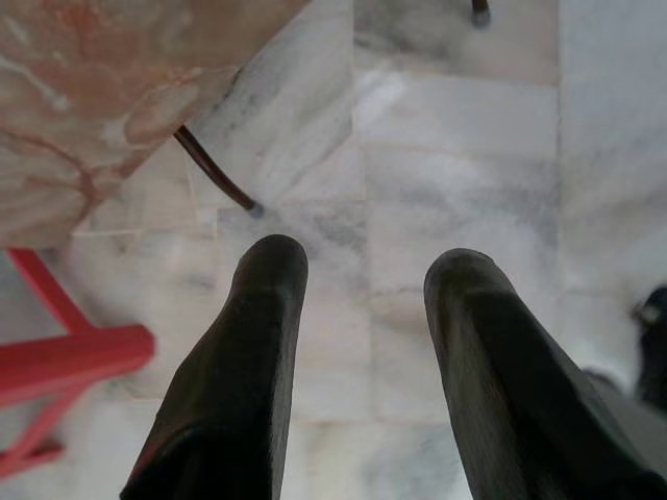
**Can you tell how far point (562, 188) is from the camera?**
About 61.2 cm

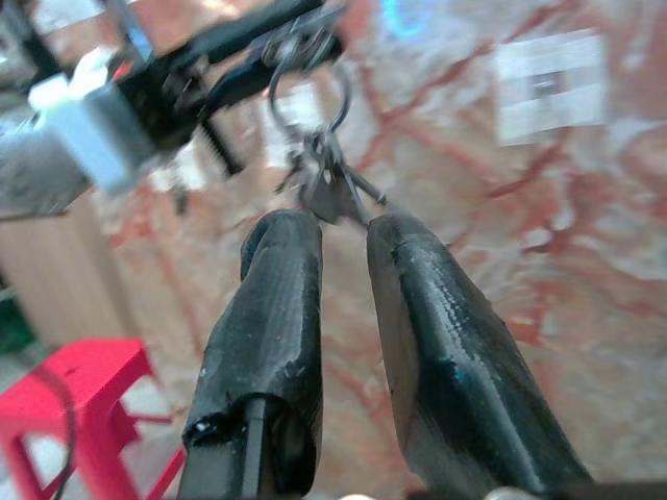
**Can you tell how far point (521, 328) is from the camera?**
About 54.1 cm

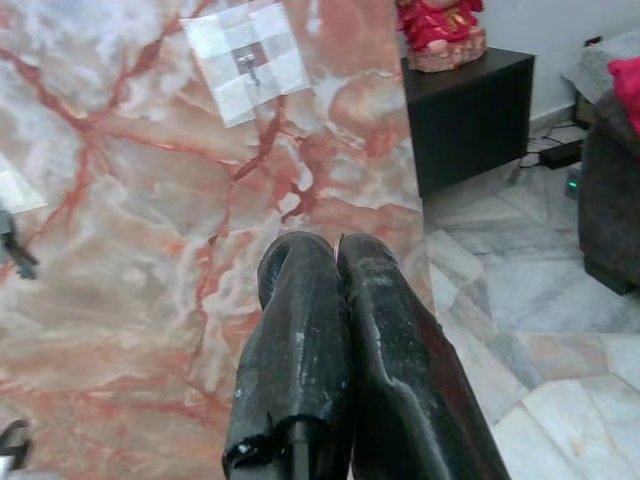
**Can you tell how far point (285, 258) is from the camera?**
About 8.2 cm

